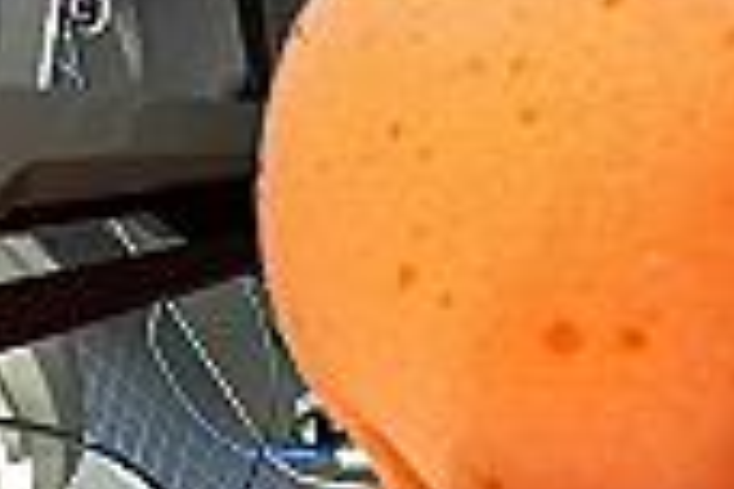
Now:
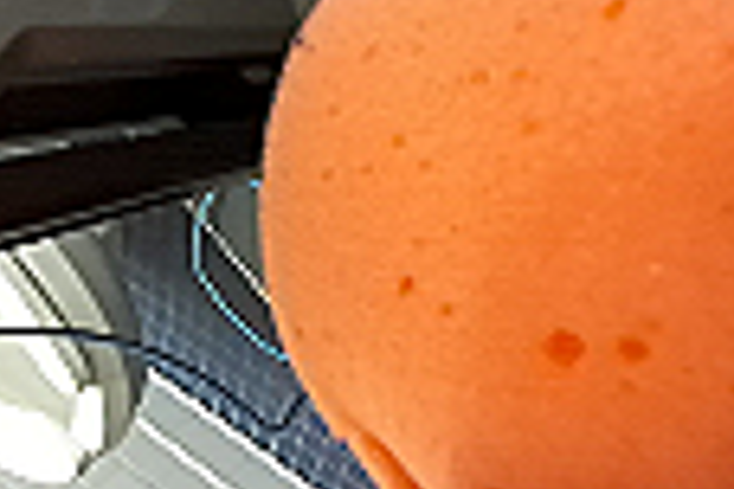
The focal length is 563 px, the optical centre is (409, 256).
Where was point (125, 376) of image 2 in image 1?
[63, 452]
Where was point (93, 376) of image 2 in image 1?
[26, 447]
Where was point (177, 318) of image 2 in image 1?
[123, 385]
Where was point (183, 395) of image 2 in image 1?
[120, 467]
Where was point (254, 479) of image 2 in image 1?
out of view
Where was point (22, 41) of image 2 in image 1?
[21, 177]
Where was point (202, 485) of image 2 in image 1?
out of view
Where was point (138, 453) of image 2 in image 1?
out of view
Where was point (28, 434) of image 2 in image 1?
out of view
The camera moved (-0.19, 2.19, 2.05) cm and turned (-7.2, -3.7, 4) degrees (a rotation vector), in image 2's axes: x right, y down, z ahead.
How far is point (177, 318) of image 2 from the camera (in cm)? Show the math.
Same point in image 1: (123, 385)
Lens distortion: small
Without the rotation = (123, 385) rotated by (7.2, 3.7, -4) degrees = (180, 327)
Parallax in y = 327 - 318 = 9 px, too small to triangulate
Estimated depth ≈ 117.3 cm
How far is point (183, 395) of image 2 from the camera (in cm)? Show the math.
Same point in image 1: (120, 467)
Lens distortion: small
Without the rotation = (120, 467) rotated by (7.2, 3.7, -4) degrees = (186, 402)
Parallax in y = 402 - 395 = 7 px, too small to triangulate
Estimated depth ≈ 127.8 cm
